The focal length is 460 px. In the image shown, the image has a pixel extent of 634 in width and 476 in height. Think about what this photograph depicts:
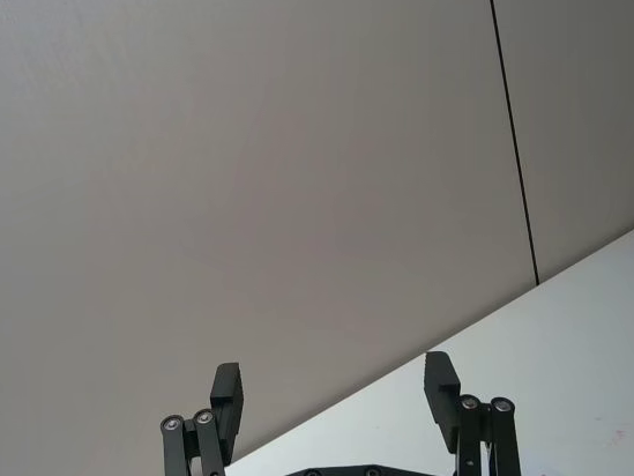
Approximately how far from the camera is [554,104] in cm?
50.6

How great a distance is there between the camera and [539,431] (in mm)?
360

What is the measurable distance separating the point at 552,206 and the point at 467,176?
0.140m

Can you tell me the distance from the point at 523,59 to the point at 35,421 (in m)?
0.561

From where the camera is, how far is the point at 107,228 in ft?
1.130

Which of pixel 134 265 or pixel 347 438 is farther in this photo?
pixel 347 438

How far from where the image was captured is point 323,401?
46.0 centimetres

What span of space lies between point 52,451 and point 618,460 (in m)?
0.420

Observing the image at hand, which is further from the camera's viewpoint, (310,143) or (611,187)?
(611,187)

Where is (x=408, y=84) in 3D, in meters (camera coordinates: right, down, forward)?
(0.086, -0.145, 0.425)

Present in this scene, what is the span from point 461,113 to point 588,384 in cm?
27.1

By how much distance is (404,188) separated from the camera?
17.64 inches

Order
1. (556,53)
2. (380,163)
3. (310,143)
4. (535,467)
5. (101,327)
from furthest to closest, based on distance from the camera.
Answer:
(556,53), (380,163), (310,143), (101,327), (535,467)

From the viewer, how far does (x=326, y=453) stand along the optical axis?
405mm

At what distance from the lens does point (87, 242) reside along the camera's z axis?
340 mm

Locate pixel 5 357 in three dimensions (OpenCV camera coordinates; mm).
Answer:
(-231, 89, 334)

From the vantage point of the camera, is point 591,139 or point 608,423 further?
point 591,139

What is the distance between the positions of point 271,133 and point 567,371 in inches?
13.17

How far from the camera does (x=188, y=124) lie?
35.2 cm

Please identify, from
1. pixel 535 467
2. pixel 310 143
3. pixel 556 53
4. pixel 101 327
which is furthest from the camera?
pixel 556 53

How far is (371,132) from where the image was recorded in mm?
419

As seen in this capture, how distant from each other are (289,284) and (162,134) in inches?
6.71

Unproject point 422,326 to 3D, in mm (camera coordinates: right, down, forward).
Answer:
(112, 94, 494)
